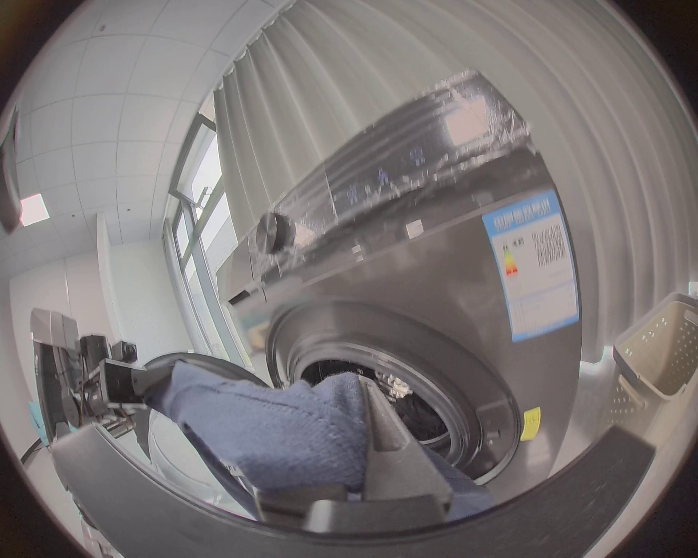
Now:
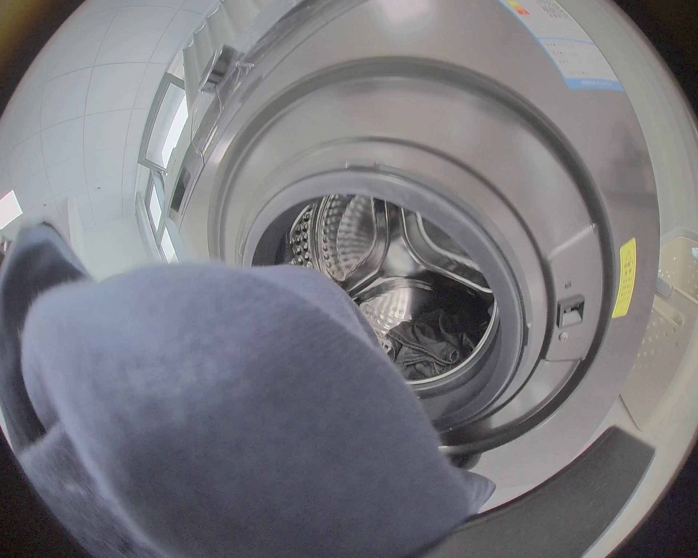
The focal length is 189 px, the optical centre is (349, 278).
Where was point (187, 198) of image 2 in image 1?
[245, 306]
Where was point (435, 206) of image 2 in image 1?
[416, 384]
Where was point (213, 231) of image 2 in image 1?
[271, 340]
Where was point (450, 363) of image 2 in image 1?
[437, 430]
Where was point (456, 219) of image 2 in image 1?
[426, 391]
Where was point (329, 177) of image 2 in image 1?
[362, 355]
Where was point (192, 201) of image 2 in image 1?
[250, 312]
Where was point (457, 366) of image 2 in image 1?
[440, 434]
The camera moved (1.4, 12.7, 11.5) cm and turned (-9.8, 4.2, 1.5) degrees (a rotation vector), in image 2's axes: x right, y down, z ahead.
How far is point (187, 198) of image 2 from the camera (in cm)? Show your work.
Match in image 1: (245, 306)
Lens distortion: too large to triangulate
Depth ≈ 21.8 cm
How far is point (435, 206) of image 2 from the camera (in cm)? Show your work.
Match in image 1: (416, 384)
Lens distortion: too large to triangulate
Depth ≈ 10.1 cm
